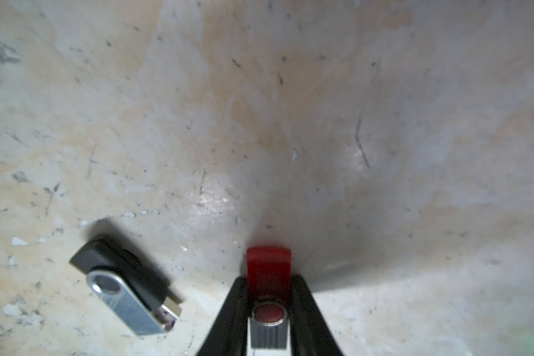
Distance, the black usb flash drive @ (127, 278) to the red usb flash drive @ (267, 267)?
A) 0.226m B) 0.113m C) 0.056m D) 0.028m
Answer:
C
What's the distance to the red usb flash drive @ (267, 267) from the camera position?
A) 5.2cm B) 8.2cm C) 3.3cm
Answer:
B
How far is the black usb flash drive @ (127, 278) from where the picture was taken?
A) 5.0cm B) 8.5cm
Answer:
B
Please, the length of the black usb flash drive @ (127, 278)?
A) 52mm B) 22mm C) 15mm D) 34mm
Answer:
A
